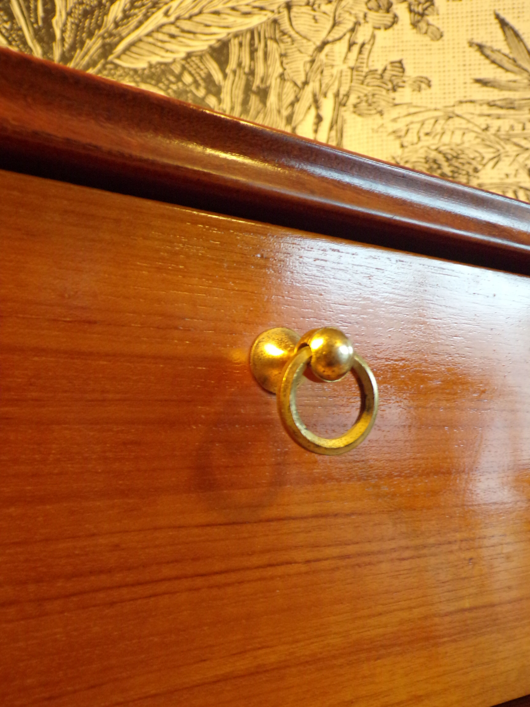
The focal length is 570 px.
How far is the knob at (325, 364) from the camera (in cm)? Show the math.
Edges: (255, 379), (375, 379)
True size ≈ 3.9 cm
Apparent size = 375 - 255 = 120 px
Distance = focal length * true size / apparent size = 570 * 3.9 / 120 = 18.5 cm
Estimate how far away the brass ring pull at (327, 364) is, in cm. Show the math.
Edges: (255, 379), (375, 380)
True size ≈ 3.9 cm
Apparent size = sqrt((375 - 255)^2 + (380 - 379)^2) = 120 px
Distance = focal length * true size / apparent size = 570 * 3.9 / 120 = 18.5 cm
